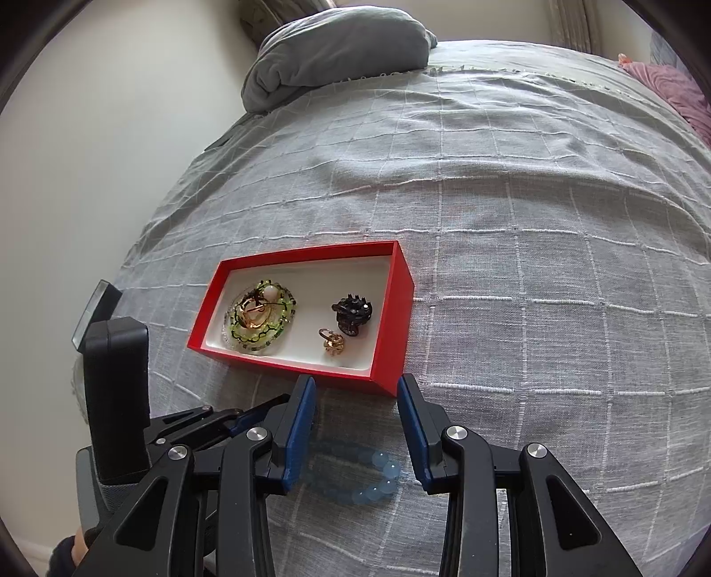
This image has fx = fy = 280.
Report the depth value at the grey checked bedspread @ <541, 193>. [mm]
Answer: 210 mm.
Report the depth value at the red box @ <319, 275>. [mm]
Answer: 206 mm.
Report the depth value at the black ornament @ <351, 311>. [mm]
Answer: 171 mm.
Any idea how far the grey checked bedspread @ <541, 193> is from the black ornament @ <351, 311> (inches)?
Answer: 8.9 in.
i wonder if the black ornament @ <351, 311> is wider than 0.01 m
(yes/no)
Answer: Yes.
